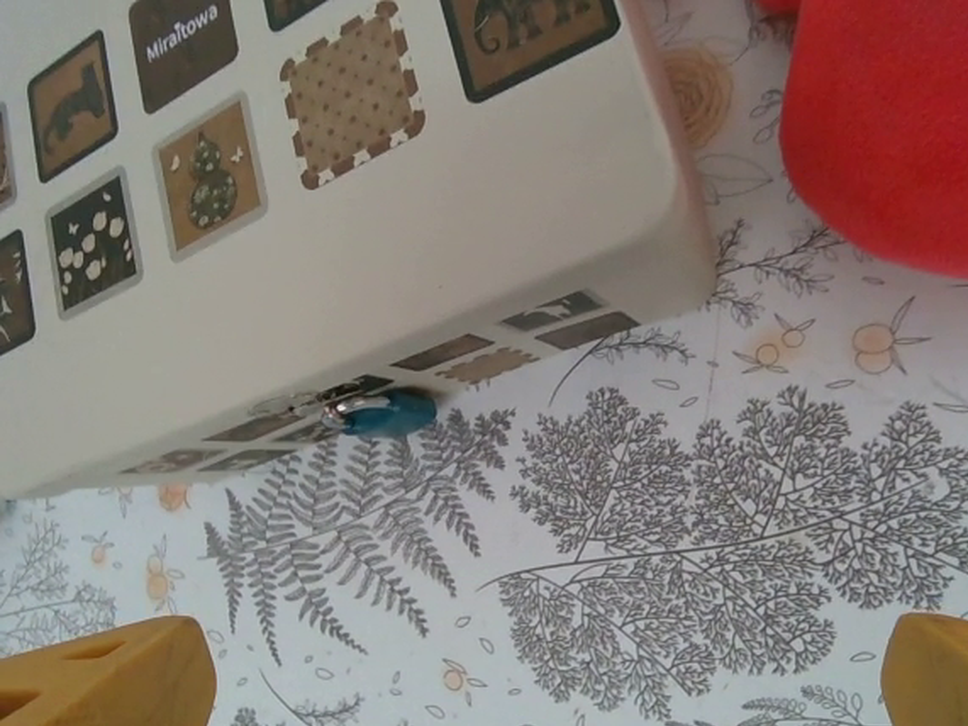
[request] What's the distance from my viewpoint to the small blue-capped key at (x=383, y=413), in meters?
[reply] 0.222
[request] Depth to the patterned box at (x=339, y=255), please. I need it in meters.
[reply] 0.171
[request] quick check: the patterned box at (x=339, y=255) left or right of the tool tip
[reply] left
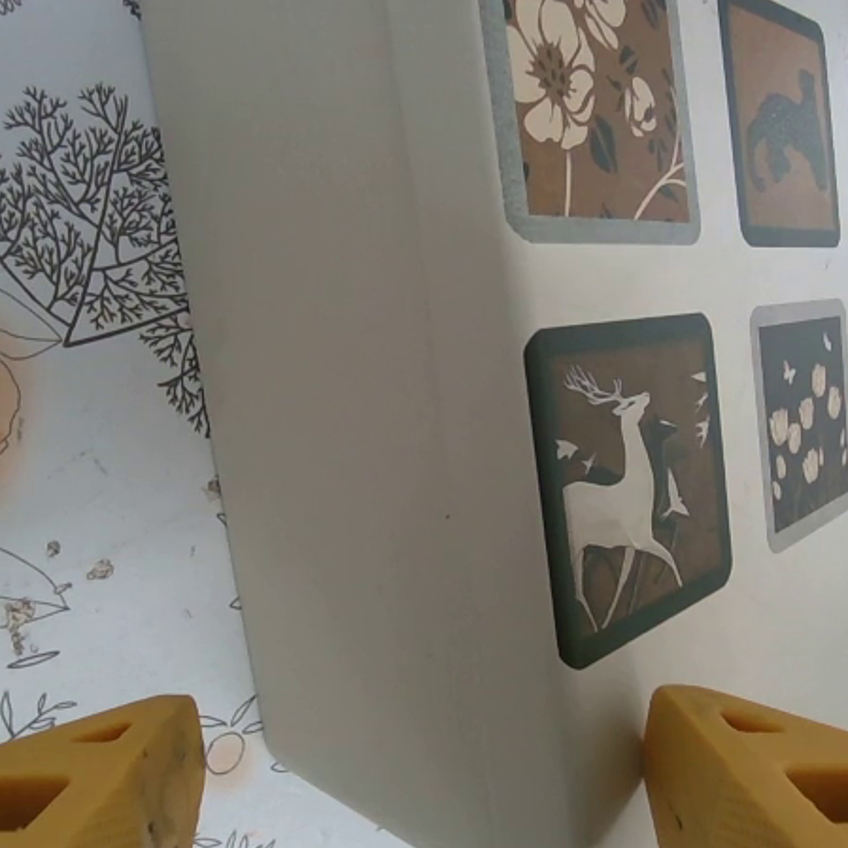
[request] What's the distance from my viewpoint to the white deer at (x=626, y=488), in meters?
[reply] 0.088
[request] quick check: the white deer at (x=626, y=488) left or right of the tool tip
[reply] right
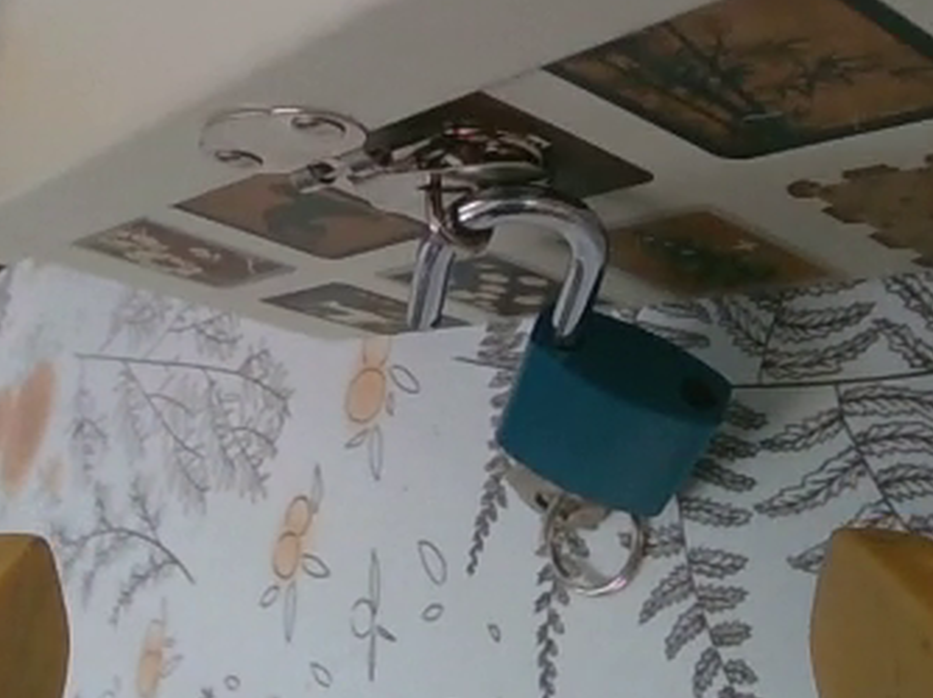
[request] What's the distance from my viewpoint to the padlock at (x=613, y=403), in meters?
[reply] 0.128
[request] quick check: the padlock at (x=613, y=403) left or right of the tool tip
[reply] right
